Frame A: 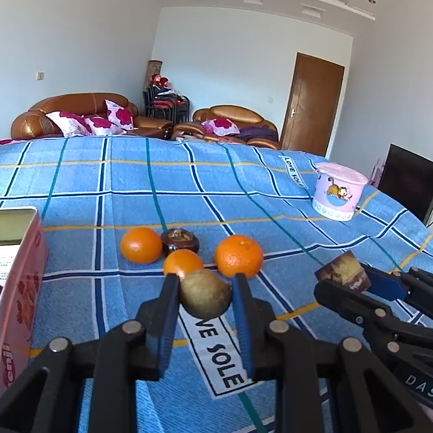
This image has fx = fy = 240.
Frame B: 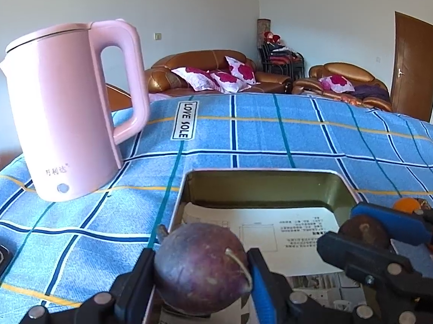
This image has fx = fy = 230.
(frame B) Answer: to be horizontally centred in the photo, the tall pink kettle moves right.
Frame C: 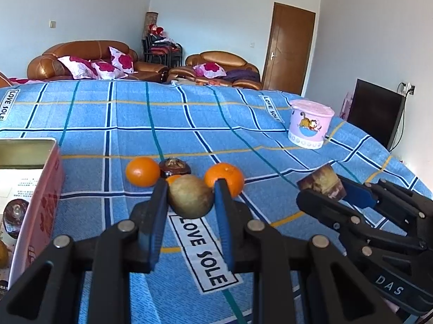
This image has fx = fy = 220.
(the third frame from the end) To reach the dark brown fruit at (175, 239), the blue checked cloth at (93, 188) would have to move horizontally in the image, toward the right.
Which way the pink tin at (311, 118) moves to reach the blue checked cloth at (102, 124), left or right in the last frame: left.
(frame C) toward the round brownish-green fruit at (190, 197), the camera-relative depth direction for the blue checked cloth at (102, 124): closer
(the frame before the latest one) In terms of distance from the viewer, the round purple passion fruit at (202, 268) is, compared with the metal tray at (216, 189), closer.
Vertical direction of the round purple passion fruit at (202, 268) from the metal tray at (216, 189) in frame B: down
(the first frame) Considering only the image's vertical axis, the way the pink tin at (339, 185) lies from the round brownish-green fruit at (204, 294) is up.
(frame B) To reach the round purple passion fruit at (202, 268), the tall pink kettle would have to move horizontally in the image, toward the right.
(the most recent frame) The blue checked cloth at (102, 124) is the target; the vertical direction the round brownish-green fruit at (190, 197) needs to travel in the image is up.
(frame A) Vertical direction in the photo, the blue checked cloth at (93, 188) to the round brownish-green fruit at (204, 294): down.
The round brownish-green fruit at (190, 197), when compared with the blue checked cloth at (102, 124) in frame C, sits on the right.
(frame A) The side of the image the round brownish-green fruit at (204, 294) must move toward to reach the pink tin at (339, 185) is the right.
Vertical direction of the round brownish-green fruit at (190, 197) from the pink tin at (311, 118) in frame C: down
